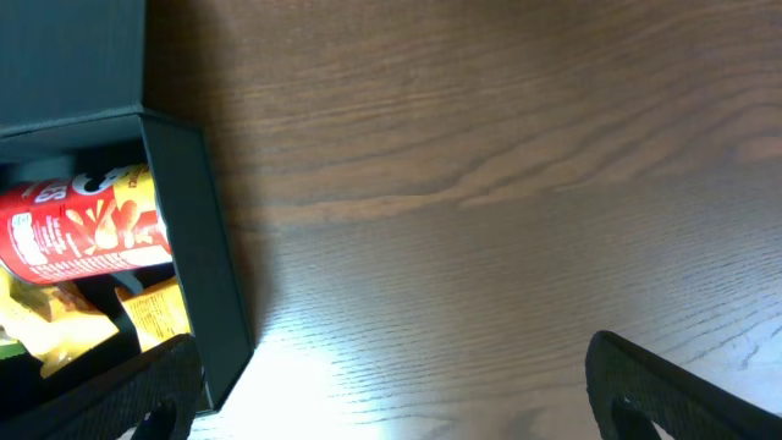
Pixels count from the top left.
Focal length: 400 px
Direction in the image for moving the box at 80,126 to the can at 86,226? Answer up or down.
down
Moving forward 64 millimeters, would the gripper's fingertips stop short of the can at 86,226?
yes
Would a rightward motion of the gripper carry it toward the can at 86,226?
no
